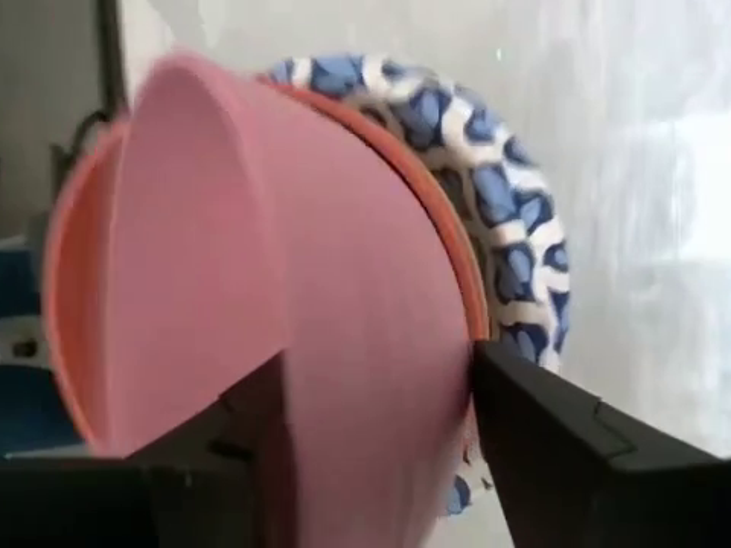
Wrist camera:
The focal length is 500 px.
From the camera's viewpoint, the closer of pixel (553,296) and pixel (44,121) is pixel (553,296).
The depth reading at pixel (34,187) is 150 centimetres.
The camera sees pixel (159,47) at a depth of 29 centimetres.
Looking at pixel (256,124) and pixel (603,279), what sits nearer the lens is pixel (256,124).
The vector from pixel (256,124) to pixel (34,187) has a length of 176 centimetres.
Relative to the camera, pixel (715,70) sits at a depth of 19 centimetres.
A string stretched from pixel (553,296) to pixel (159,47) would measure 27 centimetres.
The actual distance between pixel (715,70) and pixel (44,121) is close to 173 centimetres.
